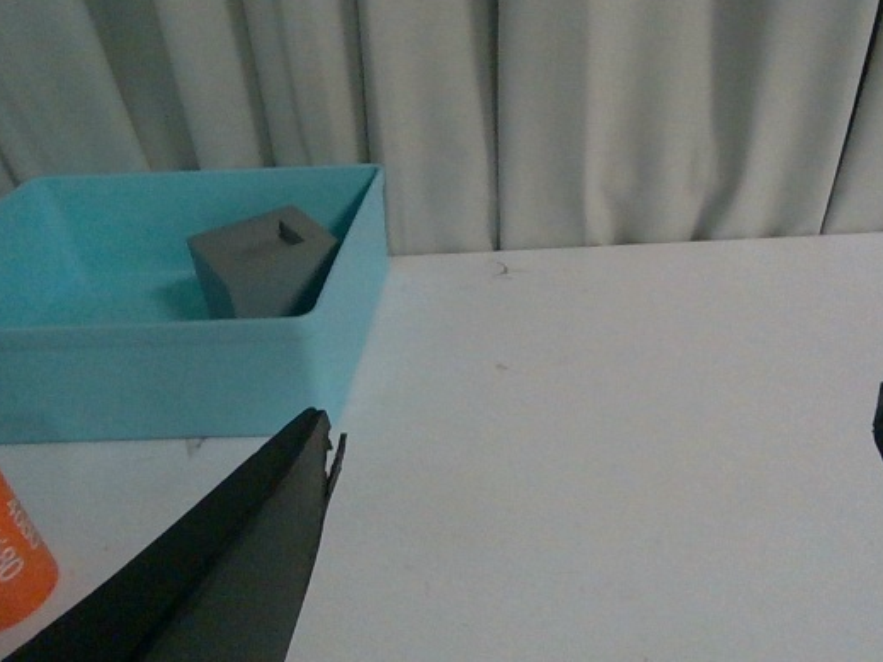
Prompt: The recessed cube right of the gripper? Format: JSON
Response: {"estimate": false}

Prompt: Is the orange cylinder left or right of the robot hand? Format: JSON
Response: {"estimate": "left"}

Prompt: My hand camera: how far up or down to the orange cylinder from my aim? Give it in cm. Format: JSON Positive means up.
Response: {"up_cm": -23.3}

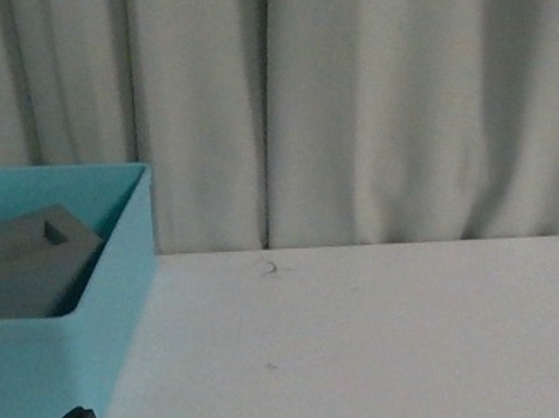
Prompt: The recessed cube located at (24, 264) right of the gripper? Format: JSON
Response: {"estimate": false}

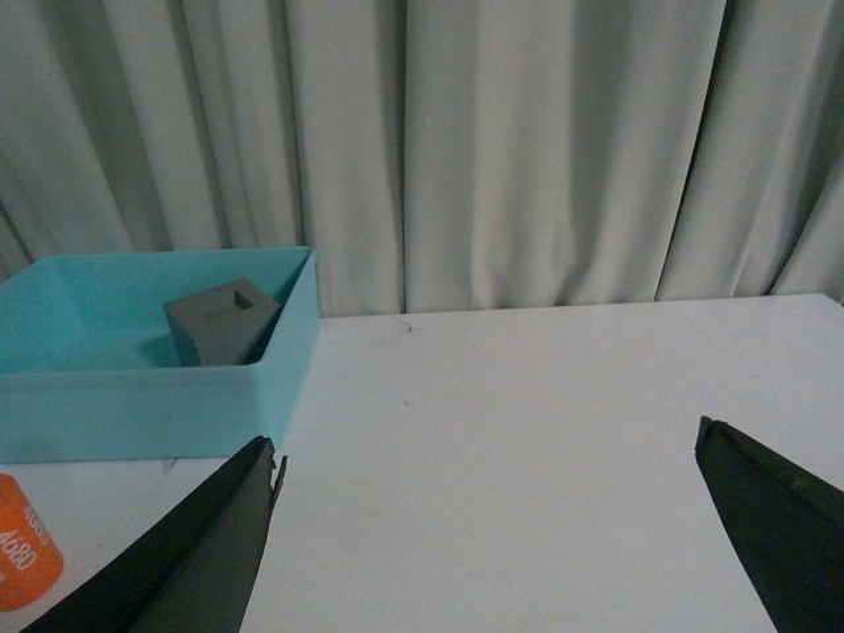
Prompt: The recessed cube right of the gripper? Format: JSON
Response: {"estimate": false}

